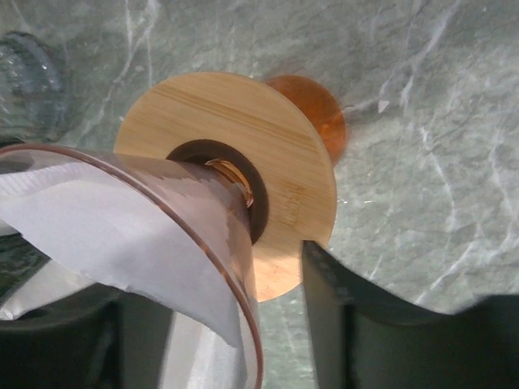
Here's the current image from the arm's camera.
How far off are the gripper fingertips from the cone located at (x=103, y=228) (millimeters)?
65 millimeters.
